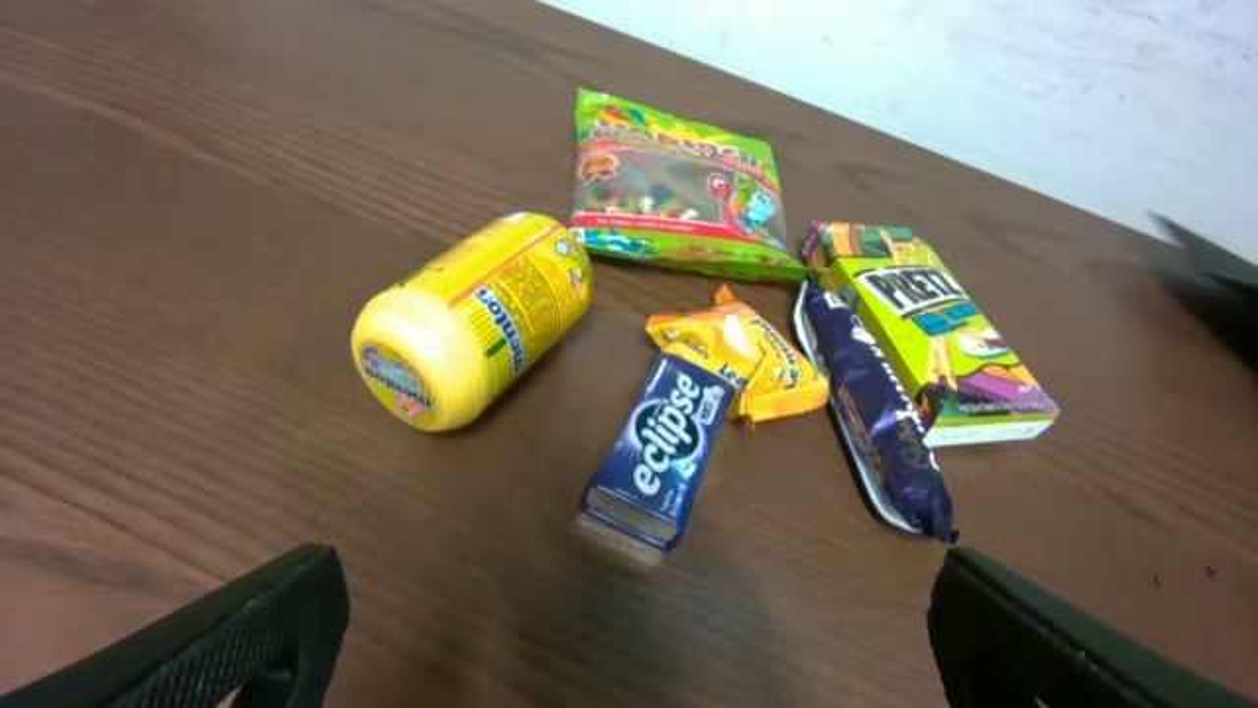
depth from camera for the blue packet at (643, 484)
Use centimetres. 23.6 cm
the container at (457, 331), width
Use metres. 0.053 m
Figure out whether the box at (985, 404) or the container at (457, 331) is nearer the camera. the container
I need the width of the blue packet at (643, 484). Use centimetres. 3.4 cm
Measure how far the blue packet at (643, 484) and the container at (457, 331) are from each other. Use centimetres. 8.7 cm
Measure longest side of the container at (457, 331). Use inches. 3.9 in
